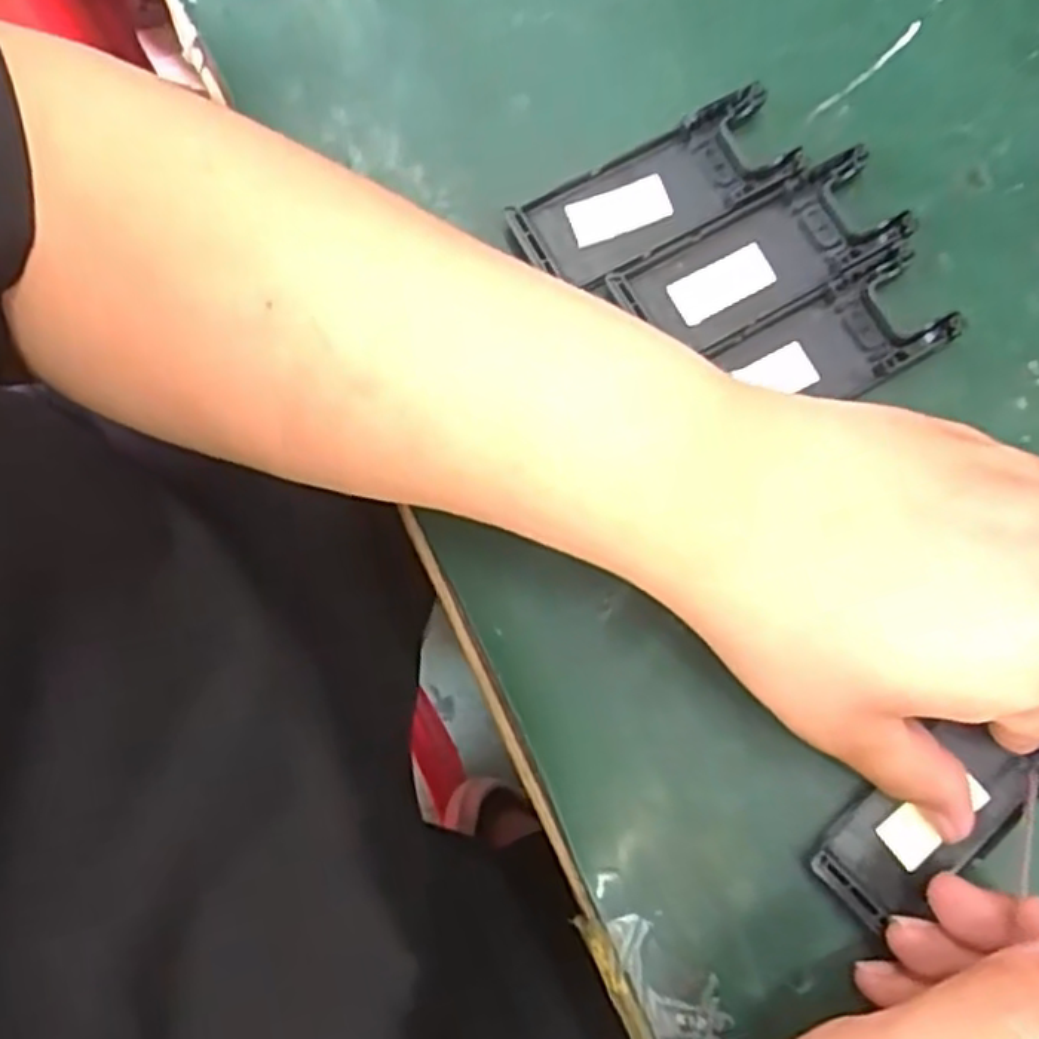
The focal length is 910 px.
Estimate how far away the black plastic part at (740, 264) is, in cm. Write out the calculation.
Endpoints: (610, 297), (865, 153)
Physical size ≈ 10.2 cm
Apparent size = √((865 - 610)² + (297 - 153)²) = 293 px
Depth = focal length · physical size / apparent size = 910 · 10.2 / 293 = 31.7 cm
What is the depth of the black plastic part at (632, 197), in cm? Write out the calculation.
Endpoints: (508, 235), (763, 100)
Physical size ≈ 10.1 cm
Apparent size = √((763 - 508)² + (235 - 100)²) = 289 px
Depth = focal length · physical size / apparent size = 910 · 10.1 / 289 = 31.8 cm
